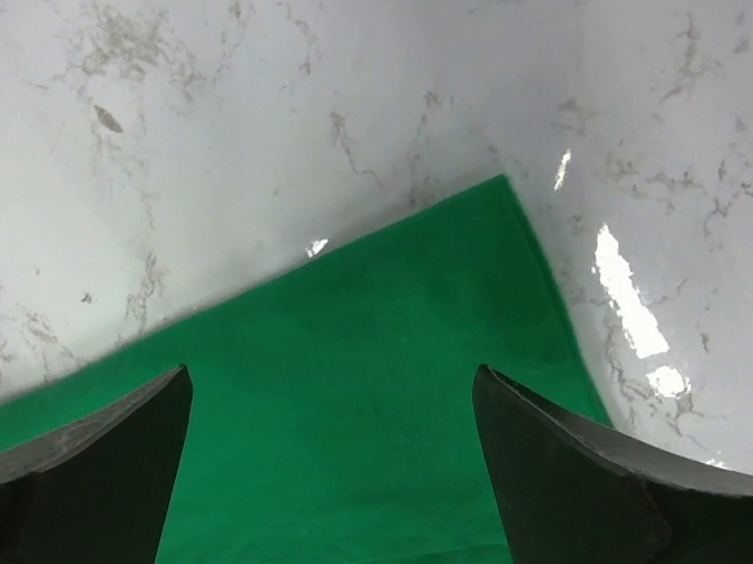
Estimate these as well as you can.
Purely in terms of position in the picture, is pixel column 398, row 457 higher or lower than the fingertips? Lower.
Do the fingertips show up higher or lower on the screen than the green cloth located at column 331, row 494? Higher.
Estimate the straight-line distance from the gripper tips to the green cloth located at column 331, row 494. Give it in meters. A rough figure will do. 0.09 m.
